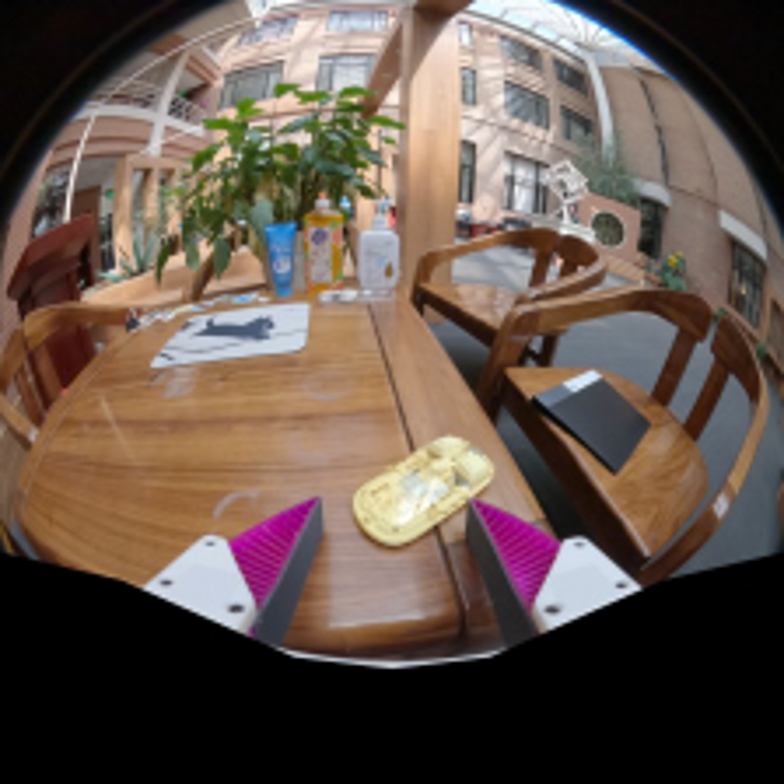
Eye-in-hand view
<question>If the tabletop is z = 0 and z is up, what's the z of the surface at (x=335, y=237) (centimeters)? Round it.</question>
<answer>12 cm</answer>
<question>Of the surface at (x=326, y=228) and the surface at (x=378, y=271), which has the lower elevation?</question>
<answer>The surface at (x=378, y=271)</answer>
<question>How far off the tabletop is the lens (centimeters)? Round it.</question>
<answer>19 cm</answer>
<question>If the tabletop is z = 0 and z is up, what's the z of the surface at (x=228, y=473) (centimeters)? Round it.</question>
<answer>0 cm</answer>
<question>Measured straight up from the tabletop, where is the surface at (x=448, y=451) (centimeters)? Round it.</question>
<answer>2 cm</answer>
